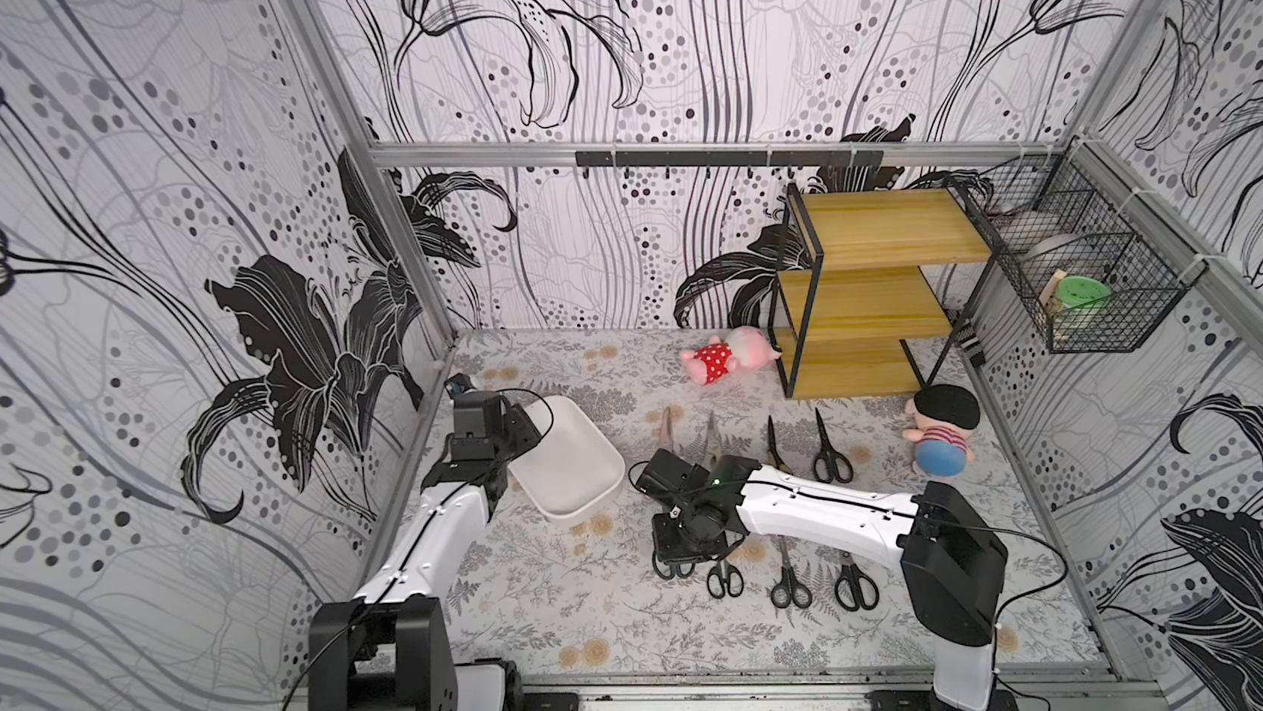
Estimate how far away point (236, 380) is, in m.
0.687
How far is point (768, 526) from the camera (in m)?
0.589
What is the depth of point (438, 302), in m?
1.187
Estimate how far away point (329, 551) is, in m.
0.878
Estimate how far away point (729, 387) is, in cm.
113.9
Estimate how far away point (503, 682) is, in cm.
65.8
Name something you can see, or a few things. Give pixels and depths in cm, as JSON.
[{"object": "pink plush pig toy", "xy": [747, 347], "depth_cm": 111.8}]
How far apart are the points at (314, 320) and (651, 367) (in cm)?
60.4
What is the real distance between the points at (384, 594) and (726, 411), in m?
0.743
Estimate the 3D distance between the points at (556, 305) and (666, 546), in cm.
67.2
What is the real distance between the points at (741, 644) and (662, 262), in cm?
72.9
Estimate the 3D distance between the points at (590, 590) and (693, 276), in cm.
65.5
